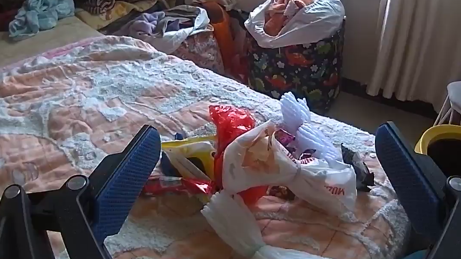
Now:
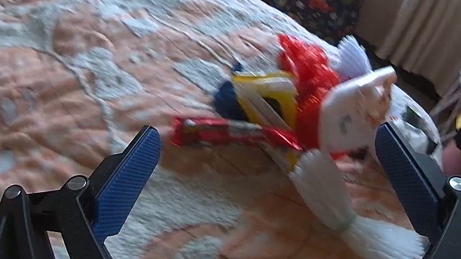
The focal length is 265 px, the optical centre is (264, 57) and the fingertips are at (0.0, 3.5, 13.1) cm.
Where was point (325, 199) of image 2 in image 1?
[231, 231]
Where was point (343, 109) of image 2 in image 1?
[230, 159]
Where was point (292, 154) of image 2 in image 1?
[207, 197]
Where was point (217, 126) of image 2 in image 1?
[153, 180]
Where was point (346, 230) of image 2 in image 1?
[253, 257]
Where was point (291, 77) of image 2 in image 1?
[214, 139]
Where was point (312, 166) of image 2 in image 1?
[218, 206]
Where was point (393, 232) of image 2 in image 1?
out of view
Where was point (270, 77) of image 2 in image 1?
[192, 141]
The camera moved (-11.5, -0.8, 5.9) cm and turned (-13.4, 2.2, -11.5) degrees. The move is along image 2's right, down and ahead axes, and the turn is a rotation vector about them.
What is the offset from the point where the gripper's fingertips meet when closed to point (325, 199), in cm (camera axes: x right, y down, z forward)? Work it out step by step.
Same point in image 1: (231, 231)
Lens distortion: too large to triangulate
Depth ≈ 18.1 cm
Right of the camera ≈ 4.8 cm
Down from the camera ≈ 11.1 cm
From the fingertips = (right, down, depth) - fingertips = (4.8, 11.1, 18.1) - (0.0, 3.5, 13.1) = (4.8, 7.6, 5.0) cm
Would closing now pinch that exact spot? no
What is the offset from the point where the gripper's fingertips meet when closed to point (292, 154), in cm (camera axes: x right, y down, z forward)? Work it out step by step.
Same point in image 1: (207, 197)
Lens distortion: too large to triangulate
Depth ≈ 20.8 cm
Right of the camera ≈ 2.3 cm
Down from the camera ≈ 8.1 cm
From the fingertips = (right, down, depth) - fingertips = (2.3, 8.1, 20.8) - (0.0, 3.5, 13.1) = (2.3, 4.6, 7.7) cm
Would closing now pinch that exact spot? no
